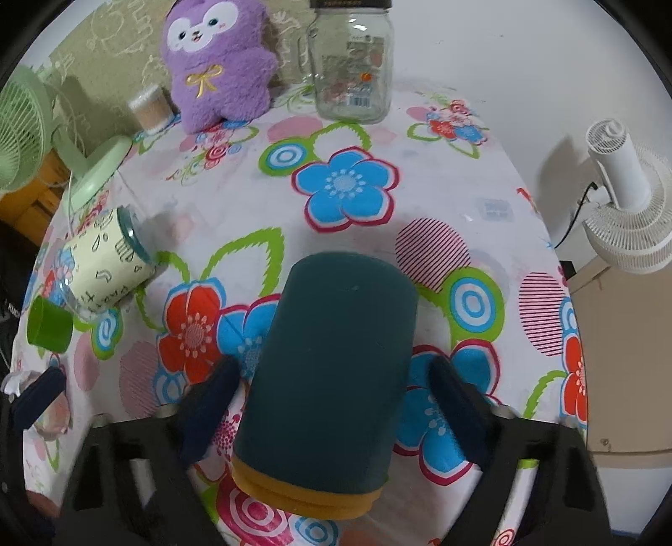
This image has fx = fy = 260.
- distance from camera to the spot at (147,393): 0.13 m
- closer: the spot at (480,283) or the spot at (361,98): the spot at (480,283)
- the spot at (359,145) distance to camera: 0.21 m
